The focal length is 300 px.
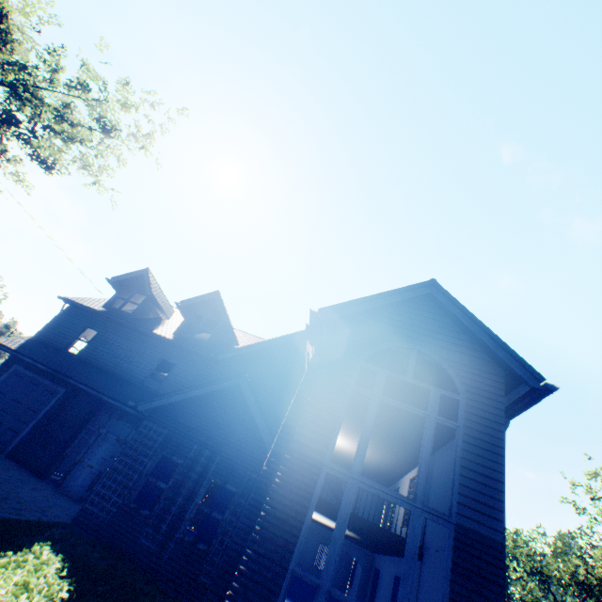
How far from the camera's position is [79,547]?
23.9 feet

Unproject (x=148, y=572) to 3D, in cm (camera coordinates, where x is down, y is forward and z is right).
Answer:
(715, 793, -403)

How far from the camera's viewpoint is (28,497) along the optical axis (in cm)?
884

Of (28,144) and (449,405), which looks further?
(28,144)

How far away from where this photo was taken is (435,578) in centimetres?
834

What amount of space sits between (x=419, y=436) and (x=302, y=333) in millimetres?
6645

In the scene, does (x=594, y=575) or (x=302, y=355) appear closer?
(x=302, y=355)

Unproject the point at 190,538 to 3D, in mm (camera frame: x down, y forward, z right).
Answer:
(6584, 8344, -3064)

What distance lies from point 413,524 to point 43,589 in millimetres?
6406

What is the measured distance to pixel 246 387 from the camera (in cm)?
1050

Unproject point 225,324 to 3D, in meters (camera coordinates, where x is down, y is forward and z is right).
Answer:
(1.21, 15.77, -3.97)

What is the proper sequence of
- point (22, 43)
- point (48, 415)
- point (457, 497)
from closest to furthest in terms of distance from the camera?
1. point (457, 497)
2. point (48, 415)
3. point (22, 43)

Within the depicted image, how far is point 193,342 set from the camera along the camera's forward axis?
15492mm

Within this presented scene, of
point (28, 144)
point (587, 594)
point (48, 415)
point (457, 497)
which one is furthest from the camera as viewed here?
point (587, 594)

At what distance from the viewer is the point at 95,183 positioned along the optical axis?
1730cm

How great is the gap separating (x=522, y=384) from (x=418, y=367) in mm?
2254

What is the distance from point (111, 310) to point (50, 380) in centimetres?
439

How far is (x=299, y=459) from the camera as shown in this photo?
20.3ft

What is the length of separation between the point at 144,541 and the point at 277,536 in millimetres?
5429

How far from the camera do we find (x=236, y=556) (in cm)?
615

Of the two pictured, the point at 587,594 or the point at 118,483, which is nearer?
the point at 118,483

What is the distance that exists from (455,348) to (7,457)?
56.0 feet

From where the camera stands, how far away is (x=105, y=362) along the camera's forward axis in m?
14.7
